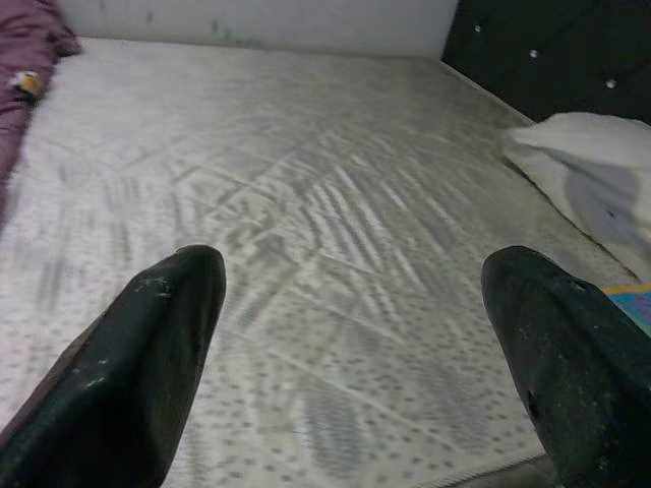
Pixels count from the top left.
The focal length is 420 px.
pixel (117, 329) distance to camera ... 6.3 centimetres
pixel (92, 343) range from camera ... 6.1 centimetres
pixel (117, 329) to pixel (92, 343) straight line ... 0.4 centimetres
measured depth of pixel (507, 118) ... 118.8 centimetres
